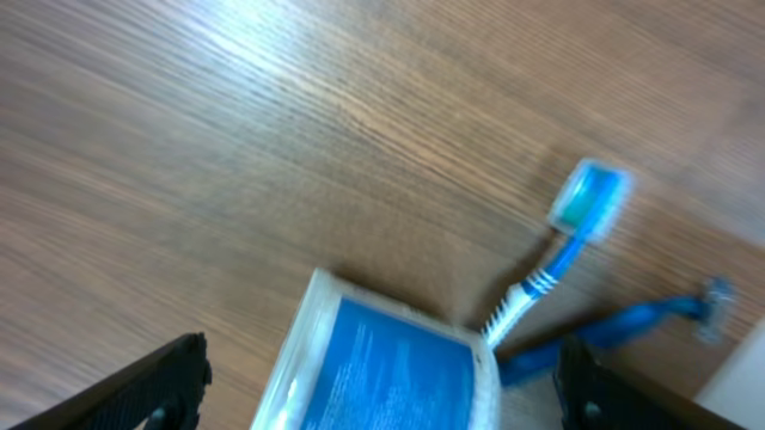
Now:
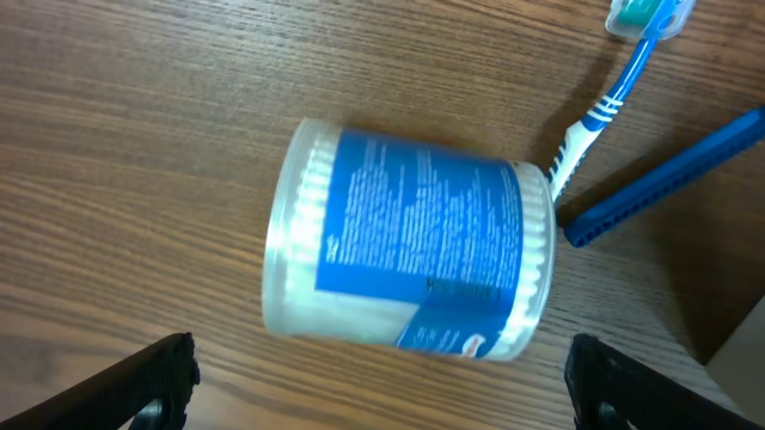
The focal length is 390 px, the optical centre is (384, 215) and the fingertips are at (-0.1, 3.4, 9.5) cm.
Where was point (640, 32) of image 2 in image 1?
[572, 233]
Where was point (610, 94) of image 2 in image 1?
[546, 270]
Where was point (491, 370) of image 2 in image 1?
out of view
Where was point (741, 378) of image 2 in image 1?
out of view
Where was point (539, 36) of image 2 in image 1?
[500, 213]
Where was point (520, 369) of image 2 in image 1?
out of view
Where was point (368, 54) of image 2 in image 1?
[362, 194]
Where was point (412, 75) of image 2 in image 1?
[396, 219]
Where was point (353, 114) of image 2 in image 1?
[340, 237]
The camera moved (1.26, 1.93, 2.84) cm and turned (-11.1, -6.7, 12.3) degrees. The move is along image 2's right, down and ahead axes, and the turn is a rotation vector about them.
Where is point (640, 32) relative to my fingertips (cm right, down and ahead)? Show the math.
Same point in image 1: (572, 233)
Lens distortion: small
Corrected for the turn = (572, 233) rotated by (11.1, 6.7, -12.3) degrees = (627, 107)
Shift in y = 107 - 32 = 75 px
Pixels from centre = 107 - 215 = -108 px
Depth = (focal length * move down - pixels from centre * move ahead) / shift = (390 * 1.93 - (-108) * 2.84) / 75 = (752.7 - (-306.72)) / 75 = 1059.42 / 75 = 14.1 cm
Right of the camera: about 9.4 cm
Down from the camera: about -6.7 cm
Offset = (right, down, depth) - fingertips = (9.4, -6.7, 14.1) - (-0.1, 3.4, 9.5) = (9.5, -10.1, 4.6) cm
Would the fingertips close on that exact spot? no
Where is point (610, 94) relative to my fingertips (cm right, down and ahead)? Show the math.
Same point in image 1: (546, 270)
Lens distortion: small
Corrected for the turn = (546, 270) rotated by (11.1, 6.7, -12.3) degrees = (603, 153)
Shift in y = 153 - 94 = 59 px
Pixels from centre = 153 - 215 = -62 px
Depth = (focal length * move down - pixels from centre * move ahead) / shift = (390 * 1.93 - (-62) * 2.84) / 59 = (752.7 - (-176.08)) / 59 = 928.78 / 59 = 15.7 cm
Right of the camera = (x - centre x) * depth / focal length = (610 - 384) * 15.7 / 390 = 9.1 cm
Down from the camera = (y - centre y) * depth / focal length = (94 - 215) * 15.7 / 390 = -4.9 cm
Offset = (right, down, depth) - fingertips = (9.1, -4.9, 15.7) - (-0.1, 3.4, 9.5) = (9.2, -8.3, 6.2) cm
Would the fingertips close on that exact spot? no
